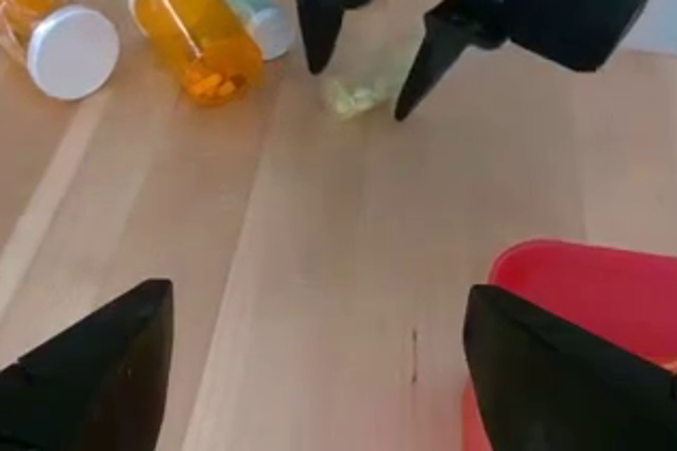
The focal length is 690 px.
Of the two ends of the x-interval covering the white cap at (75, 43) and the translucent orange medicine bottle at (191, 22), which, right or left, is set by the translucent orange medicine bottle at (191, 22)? right
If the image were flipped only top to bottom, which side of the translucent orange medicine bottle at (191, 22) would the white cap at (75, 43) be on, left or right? left
